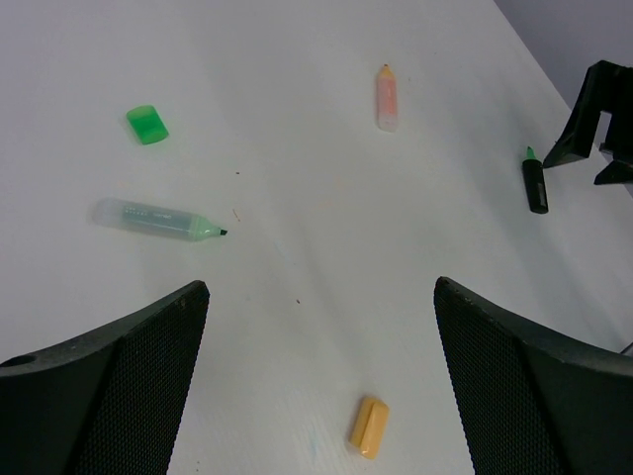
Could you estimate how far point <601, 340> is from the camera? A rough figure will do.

Approx. 45 centimeters.

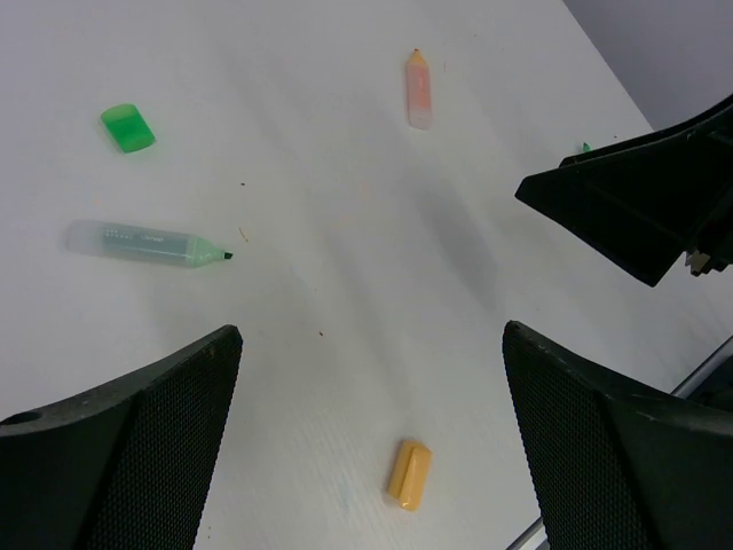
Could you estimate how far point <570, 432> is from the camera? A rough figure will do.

Approx. 10 centimeters.

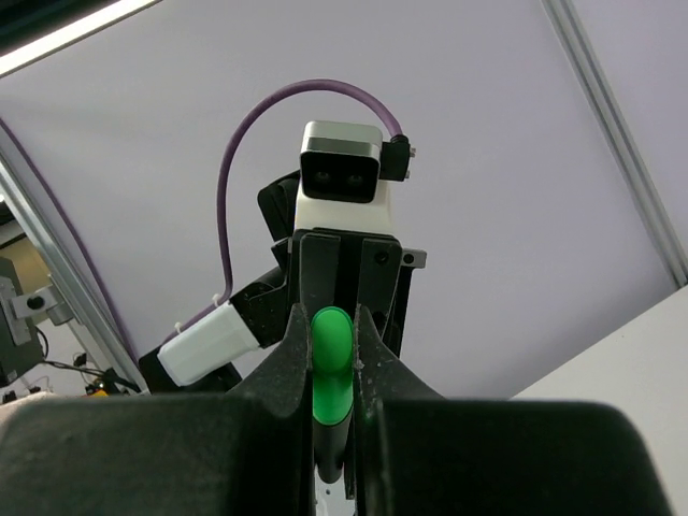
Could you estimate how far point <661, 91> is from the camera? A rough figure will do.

Approx. 72 centimeters.

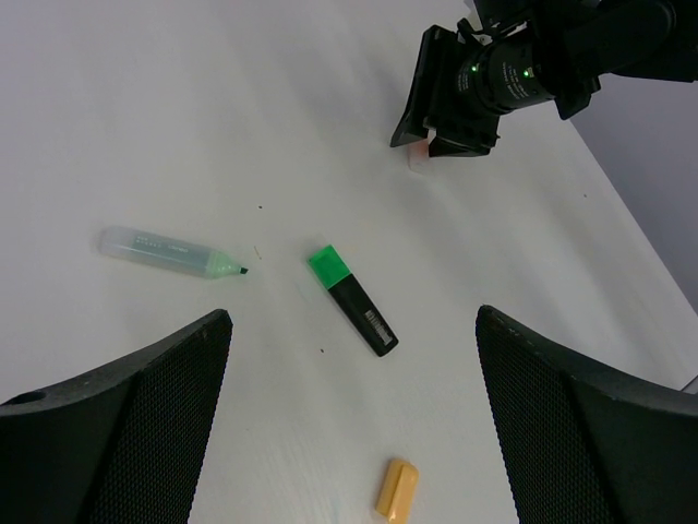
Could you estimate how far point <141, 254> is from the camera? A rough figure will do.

Approx. 32 centimeters.

